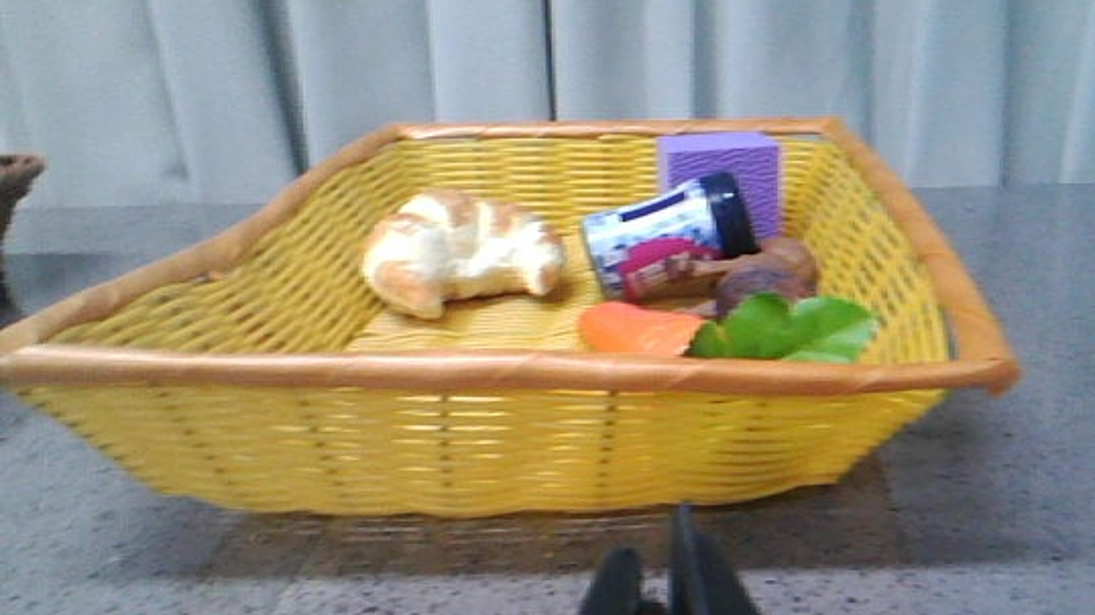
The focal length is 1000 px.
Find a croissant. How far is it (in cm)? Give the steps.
Position in the image: (463, 251)
Edge pixels: (360, 269), (550, 232)
Apparent span = sqrt((550 - 360)^2 + (269 - 232)^2) = 194 px
Physical span: about 9.4 cm
Distance from the camera = focal length * physical span / apparent span = 1000 * 9.4 / 194 = 48.5 cm
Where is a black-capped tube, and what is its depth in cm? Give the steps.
Position in the image: (666, 233)
Edge pixels: (593, 262), (746, 207)
Apparent span = sqrt((746 - 593)^2 + (262 - 207)^2) = 163 px
Physical span: about 7.7 cm
Distance from the camera = focal length * physical span / apparent span = 1000 * 7.7 / 163 = 47.2 cm
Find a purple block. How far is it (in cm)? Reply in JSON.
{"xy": [760, 170], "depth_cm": 51.7}
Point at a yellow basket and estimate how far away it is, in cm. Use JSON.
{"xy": [511, 418], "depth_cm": 27.2}
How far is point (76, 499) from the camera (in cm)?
35.4
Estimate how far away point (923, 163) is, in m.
0.743
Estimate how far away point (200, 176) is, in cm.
77.0
